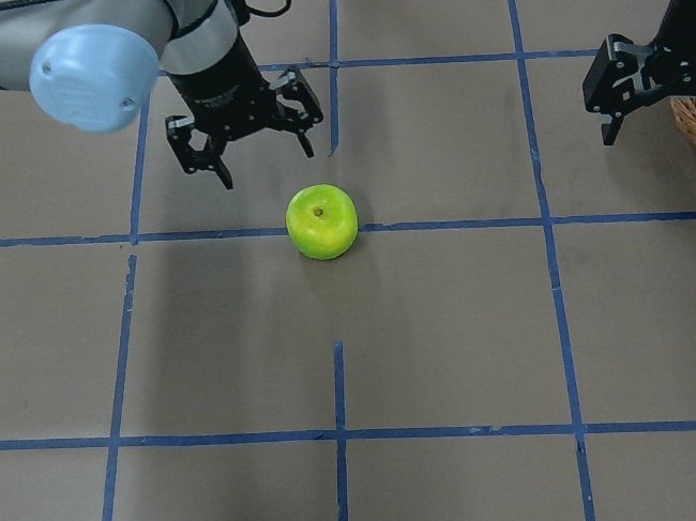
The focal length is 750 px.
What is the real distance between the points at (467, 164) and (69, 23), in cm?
54.2
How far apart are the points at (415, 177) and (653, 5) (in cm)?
41.1
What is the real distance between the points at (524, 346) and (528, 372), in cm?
3.1
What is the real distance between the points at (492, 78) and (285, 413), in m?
0.494
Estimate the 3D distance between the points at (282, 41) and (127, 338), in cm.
44.2
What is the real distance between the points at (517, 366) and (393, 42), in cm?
45.5
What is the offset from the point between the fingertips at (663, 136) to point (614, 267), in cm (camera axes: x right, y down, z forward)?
4.4, 11.8, 21.8
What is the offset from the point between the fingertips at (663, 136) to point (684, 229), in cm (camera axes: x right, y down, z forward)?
13.2, 7.4, 23.4
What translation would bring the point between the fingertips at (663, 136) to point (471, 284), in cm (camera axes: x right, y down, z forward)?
-11.7, 13.6, 21.8
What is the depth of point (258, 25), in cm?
102.1
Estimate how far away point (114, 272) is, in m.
0.873
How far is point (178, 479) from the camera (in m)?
0.774
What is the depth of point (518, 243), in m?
0.865
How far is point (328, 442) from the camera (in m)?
0.779
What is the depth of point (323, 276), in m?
0.862
